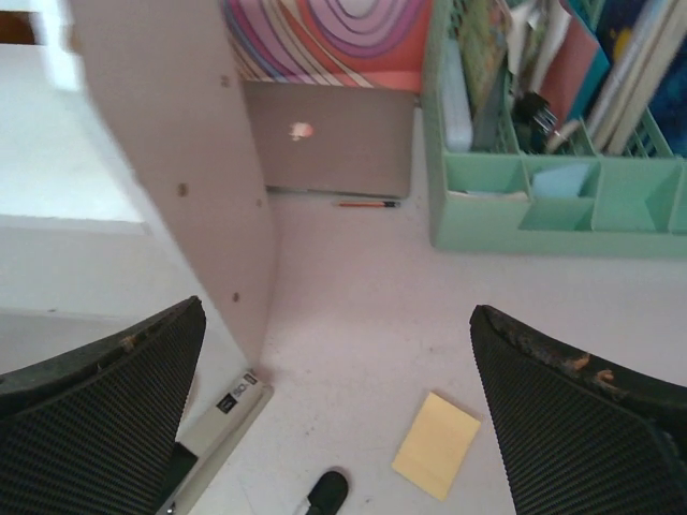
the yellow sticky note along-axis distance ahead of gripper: 1.3 in.
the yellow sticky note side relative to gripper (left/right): Right.
